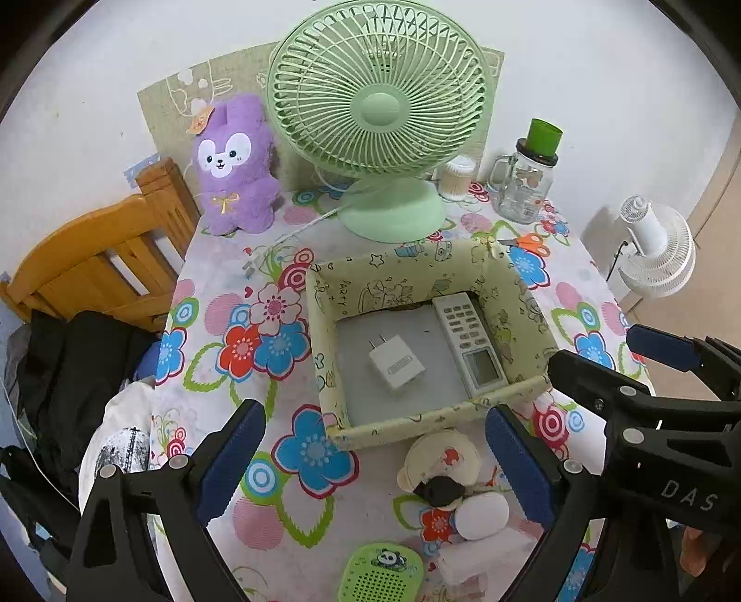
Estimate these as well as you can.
Input: If a robot cleared objects in order of distance from the camera, nearest first, would the white charger be cleared before the green desk fan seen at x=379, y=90?
Output: no
Input: Suppose a leash fixed at the camera lets a toy go as far as the white charger at most. Could the toy get to the green desk fan?
Output: yes
Input: Trimming the image from the top edge downward, which of the white charger or the green desk fan stays visible longer?
Output: the white charger
